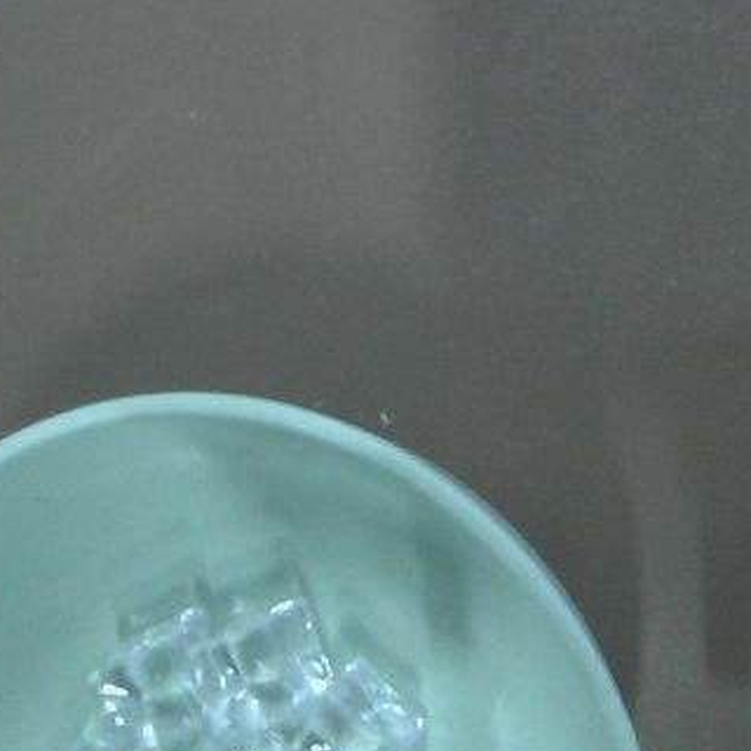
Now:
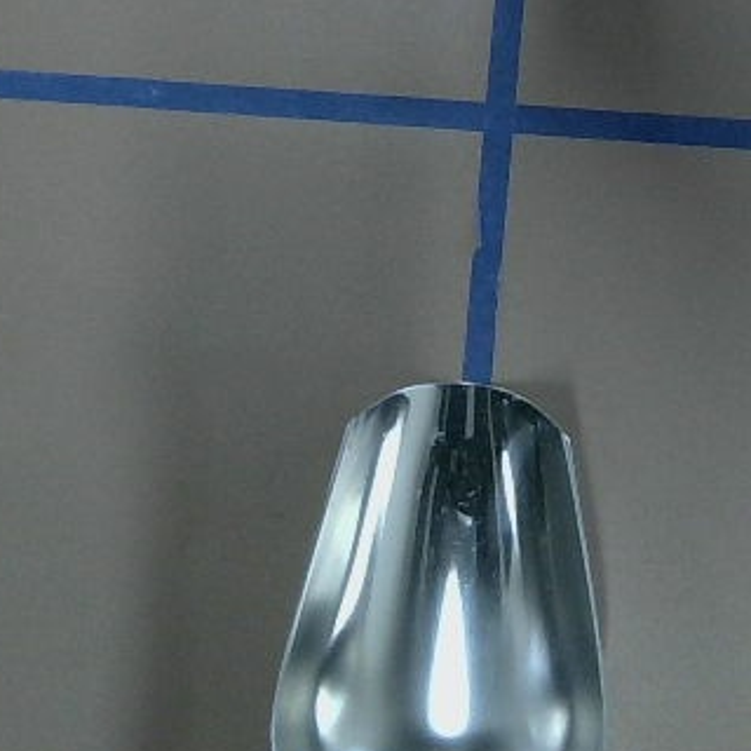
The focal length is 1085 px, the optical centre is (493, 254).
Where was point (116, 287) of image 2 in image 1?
out of view
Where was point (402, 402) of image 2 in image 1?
out of view
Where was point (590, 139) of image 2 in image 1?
out of view
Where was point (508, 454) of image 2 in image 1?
out of view
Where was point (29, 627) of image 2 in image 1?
out of view
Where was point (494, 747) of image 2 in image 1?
out of view
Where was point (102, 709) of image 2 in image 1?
out of view
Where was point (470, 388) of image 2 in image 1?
out of view
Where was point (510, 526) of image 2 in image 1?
out of view
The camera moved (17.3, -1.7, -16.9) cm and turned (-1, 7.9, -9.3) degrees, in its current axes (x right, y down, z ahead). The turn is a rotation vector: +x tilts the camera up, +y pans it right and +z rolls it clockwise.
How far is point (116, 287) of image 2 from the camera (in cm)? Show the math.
Same point in image 1: out of view, so can't triangulate
Depth by eye ≈ 36.9 cm
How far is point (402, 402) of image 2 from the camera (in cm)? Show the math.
Same point in image 1: out of view, so can't triangulate
Depth by eye ≈ 35.3 cm
